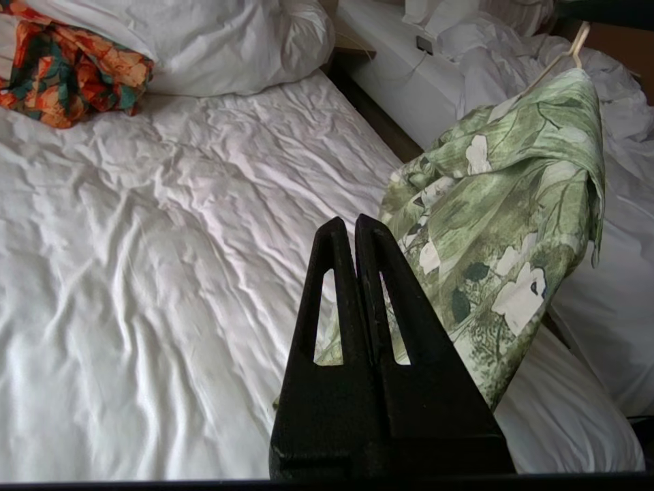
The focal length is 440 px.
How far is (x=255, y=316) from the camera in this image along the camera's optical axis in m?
0.647

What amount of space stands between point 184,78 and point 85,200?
411 mm

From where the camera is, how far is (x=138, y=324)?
22.58 inches

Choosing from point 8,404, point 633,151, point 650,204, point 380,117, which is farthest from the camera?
point 380,117

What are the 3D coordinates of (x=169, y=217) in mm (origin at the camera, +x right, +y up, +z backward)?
(-265, 46, -725)

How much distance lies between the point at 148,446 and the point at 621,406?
129.8 cm

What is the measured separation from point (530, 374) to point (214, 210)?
60.4 cm

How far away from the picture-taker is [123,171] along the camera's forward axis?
2.522 feet

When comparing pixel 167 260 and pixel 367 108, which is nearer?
pixel 167 260

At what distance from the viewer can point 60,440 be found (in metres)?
0.447

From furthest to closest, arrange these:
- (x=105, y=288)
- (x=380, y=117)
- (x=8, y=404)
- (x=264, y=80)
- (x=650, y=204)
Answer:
(x=380, y=117) → (x=650, y=204) → (x=264, y=80) → (x=105, y=288) → (x=8, y=404)

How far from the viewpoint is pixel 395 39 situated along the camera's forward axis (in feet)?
6.099

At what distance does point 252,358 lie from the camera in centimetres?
59.6

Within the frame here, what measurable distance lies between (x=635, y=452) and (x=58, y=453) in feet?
2.757

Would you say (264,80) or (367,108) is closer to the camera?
(264,80)

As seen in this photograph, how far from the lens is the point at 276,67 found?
1.097m

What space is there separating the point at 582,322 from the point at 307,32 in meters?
1.149

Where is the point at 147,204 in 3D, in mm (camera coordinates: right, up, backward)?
(-304, 68, -730)

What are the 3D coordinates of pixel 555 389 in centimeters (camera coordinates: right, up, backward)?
(37.3, -23.5, -72.4)

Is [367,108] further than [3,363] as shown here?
Yes

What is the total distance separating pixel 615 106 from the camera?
163.3 cm

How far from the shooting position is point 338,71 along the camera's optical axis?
2.191 meters

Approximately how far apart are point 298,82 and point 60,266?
33.73 inches
